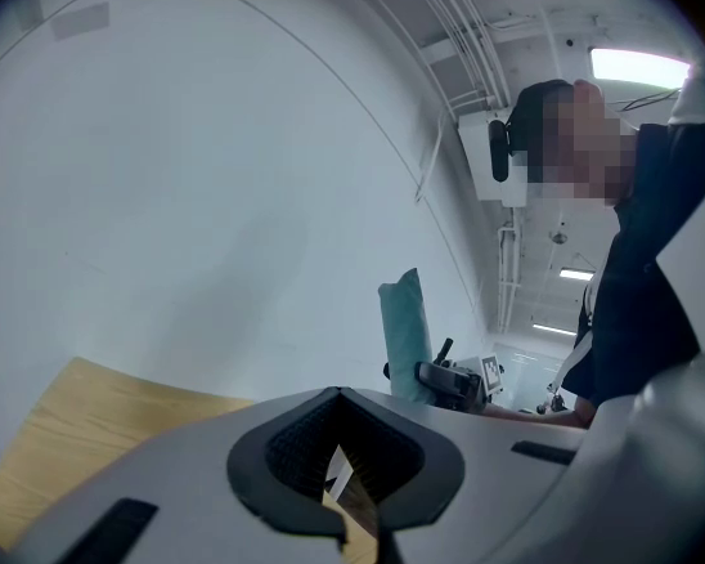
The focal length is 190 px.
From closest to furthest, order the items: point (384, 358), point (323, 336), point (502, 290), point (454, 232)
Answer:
point (323, 336)
point (384, 358)
point (454, 232)
point (502, 290)

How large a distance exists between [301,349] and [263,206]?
0.532 metres

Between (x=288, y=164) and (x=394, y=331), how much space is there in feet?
2.092

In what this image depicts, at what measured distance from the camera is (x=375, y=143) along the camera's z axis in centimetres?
88.1

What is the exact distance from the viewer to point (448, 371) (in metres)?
0.238

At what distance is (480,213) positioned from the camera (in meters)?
2.400

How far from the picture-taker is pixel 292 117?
1.873 ft

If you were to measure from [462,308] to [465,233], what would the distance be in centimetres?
92.2

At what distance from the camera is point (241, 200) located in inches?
19.80

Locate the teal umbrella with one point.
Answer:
(404,332)

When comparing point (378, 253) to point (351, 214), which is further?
point (378, 253)

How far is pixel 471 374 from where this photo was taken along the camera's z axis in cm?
26.7

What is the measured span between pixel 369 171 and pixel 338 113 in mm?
301

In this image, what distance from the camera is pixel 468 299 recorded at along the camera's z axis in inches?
98.56

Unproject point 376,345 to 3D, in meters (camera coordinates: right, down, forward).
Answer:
(0.136, 0.356, 1.053)

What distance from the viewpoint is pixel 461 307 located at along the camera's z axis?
226.1cm

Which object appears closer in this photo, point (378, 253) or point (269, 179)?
point (269, 179)

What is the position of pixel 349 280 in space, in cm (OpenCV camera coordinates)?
(-1.4, -0.9, 85.0)
